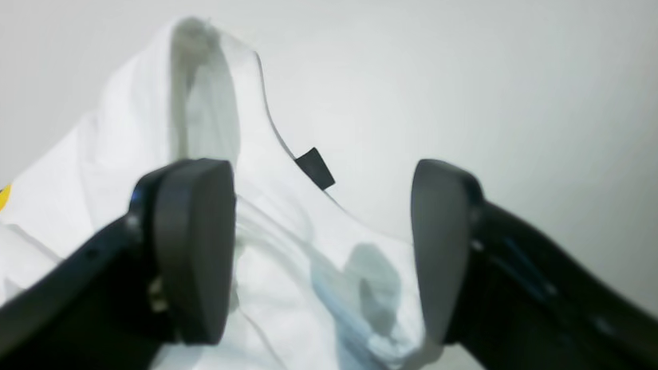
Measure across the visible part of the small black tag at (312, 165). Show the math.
Real span ≈ 2.1 cm
Endpoints: (304, 153), (327, 186)
Span in pixels = √((327 − 304)² + (186 − 153)²) = 40 px
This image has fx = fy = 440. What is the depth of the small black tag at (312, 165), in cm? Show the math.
Depth = focal length × real span ÷ span in pixels = 440 × 2.1 ÷ 40 = 23.1 cm
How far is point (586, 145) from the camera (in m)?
0.187
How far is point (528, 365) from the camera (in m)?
0.072
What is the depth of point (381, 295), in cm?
19.8
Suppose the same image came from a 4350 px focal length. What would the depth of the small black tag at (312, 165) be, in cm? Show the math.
Depth = focal length × real span ÷ span in pixels = 4350 × 2.1 ÷ 40 = 228.4 cm
